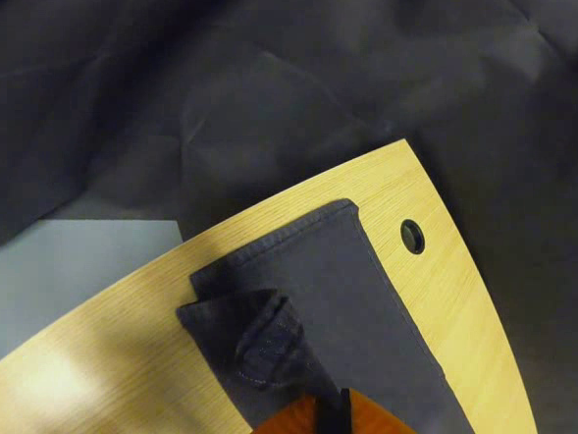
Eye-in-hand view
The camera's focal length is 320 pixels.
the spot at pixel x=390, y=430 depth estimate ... 8.3 cm
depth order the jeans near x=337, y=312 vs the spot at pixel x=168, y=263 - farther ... The jeans near x=337, y=312
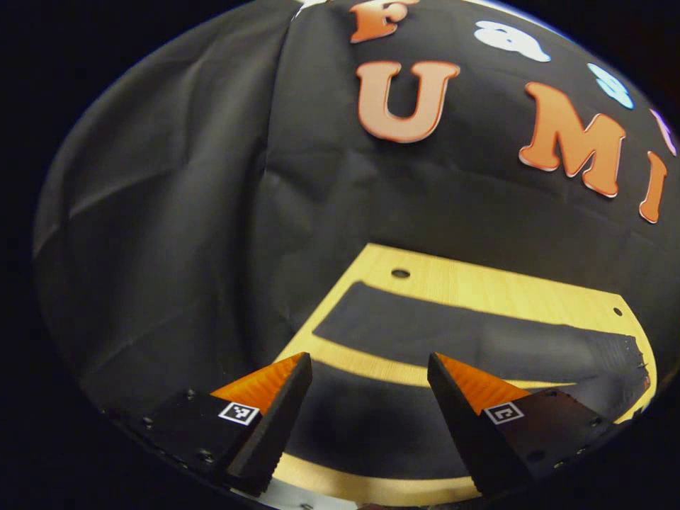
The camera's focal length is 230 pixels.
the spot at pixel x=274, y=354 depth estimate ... 98.6 cm
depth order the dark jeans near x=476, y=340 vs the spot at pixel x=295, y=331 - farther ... The spot at pixel x=295, y=331
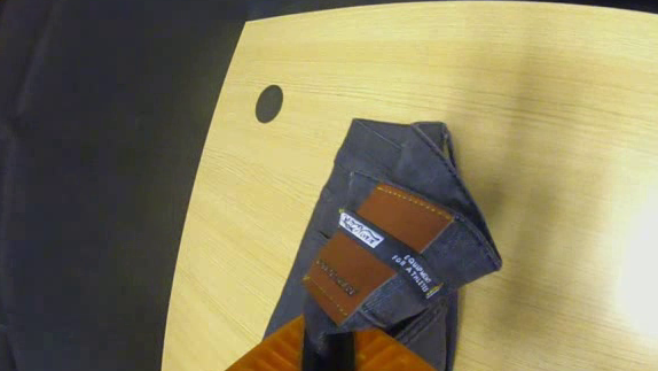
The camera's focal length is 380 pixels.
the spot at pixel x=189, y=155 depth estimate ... 59.0 cm
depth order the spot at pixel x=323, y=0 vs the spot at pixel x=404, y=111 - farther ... The spot at pixel x=323, y=0
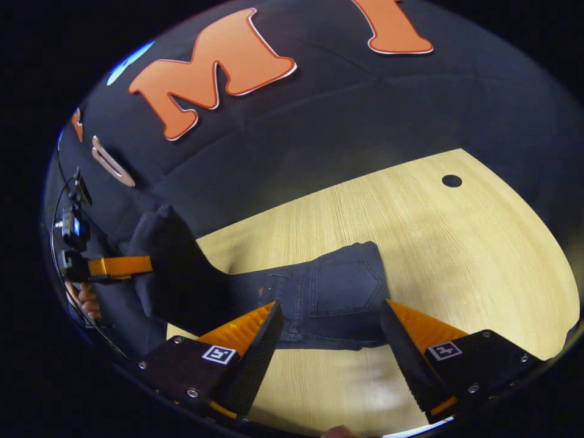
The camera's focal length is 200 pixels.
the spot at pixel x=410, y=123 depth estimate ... 34.7 cm
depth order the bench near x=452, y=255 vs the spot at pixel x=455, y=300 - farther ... The bench near x=452, y=255
